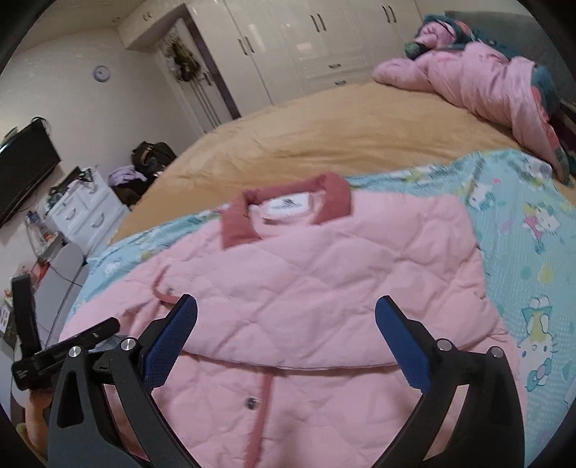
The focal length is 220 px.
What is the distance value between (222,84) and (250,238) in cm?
261.9

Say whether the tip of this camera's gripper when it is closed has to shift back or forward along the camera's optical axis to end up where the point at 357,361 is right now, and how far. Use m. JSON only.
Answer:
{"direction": "forward", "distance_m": 0.030}

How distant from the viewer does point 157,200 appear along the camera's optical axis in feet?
2.569

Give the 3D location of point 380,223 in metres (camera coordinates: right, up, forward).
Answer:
(0.112, 0.016, 0.246)

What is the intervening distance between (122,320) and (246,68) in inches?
99.41

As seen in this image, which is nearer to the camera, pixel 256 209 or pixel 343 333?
pixel 343 333

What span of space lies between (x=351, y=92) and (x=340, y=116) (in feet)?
1.755

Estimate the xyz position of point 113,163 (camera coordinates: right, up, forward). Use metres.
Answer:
(-1.703, 0.717, 1.599)

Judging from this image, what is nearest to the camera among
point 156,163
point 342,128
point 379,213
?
point 379,213

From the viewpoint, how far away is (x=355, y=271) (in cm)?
21.7

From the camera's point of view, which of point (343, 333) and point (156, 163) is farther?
point (156, 163)

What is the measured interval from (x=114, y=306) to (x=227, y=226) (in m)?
0.285

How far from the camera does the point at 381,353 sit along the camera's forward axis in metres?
0.155

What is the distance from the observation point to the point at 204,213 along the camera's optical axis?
0.503 metres

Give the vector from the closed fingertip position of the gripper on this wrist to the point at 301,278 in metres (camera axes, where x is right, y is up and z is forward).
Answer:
(0.014, -0.008, 0.104)

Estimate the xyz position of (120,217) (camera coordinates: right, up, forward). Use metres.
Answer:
(-1.283, 0.147, 1.350)

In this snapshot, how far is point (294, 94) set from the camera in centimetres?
206.9

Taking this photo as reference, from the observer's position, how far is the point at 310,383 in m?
0.178

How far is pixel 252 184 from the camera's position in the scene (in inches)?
21.51

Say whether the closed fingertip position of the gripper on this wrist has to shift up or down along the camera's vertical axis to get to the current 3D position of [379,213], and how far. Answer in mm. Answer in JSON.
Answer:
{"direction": "up", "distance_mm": 66}

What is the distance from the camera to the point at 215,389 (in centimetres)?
19.8

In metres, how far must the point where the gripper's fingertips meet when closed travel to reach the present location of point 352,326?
0.091

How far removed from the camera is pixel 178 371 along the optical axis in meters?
0.225

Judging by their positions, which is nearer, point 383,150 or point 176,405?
point 176,405

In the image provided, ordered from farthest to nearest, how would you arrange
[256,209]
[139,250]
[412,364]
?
[139,250], [256,209], [412,364]

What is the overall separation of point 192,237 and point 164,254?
0.249ft

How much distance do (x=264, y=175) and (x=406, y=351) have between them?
53.9cm
